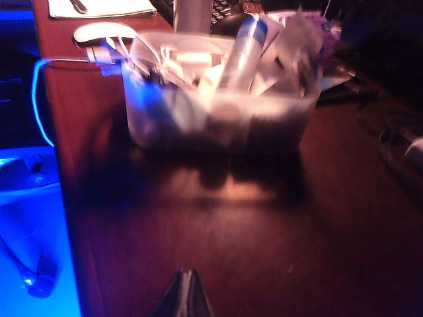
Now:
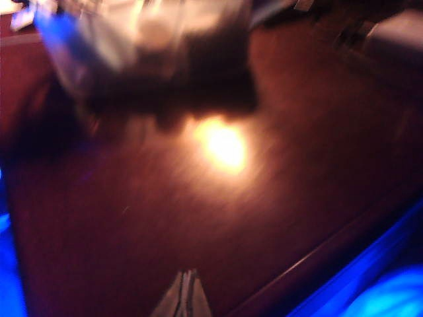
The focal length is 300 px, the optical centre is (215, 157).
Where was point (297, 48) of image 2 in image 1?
[343, 135]
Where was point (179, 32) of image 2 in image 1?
[248, 114]
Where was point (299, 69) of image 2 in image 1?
[343, 160]
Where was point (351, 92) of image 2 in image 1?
[388, 200]
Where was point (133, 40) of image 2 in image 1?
[206, 113]
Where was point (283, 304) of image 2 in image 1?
out of view
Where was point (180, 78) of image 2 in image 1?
[235, 148]
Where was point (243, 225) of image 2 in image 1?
out of view
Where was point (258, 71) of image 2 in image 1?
[305, 153]
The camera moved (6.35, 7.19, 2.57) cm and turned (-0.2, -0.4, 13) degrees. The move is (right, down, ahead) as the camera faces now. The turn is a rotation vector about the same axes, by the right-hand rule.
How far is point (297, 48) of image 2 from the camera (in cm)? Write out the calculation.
Same point in image 1: (343, 135)
Lens distortion: small
Corrected for the turn = (343, 135) rotated by (0.2, 0.4, -13) degrees = (337, 105)
Shift in y = 105 - 48 = 57 px
Pixels from centre = 105 - 157 = -52 px
Depth = (focal length × move down - pixels from centre × move ahead) / shift = (300 × 7.19 - (-52) × 2.57) / 57 = (2157 - (-133.64)) / 57 = 2290.64 / 57 = 40.2 cm
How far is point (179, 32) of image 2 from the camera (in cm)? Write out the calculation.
Same point in image 1: (248, 114)
Lens distortion: small
Corrected for the turn = (248, 114) rotated by (0.2, 0.4, -13) degrees = (239, 106)
Shift in y = 106 - 32 = 74 px
Pixels from centre = 106 - 157 = -51 px
Depth = (focal length × move down - pixels from centre × move ahead) / shift = (300 × 7.19 - (-51) × 2.57) / 74 = (2157 - (-131.07)) / 74 = 2288.07 / 74 = 30.9 cm
